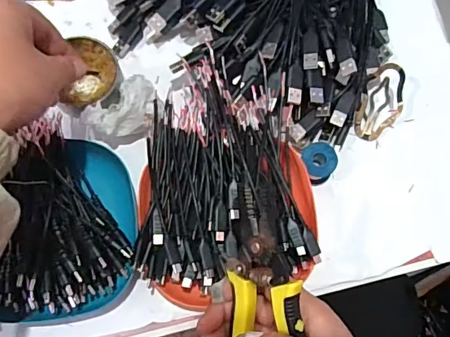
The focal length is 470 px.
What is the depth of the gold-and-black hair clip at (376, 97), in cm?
41.2
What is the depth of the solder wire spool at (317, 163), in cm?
40.7
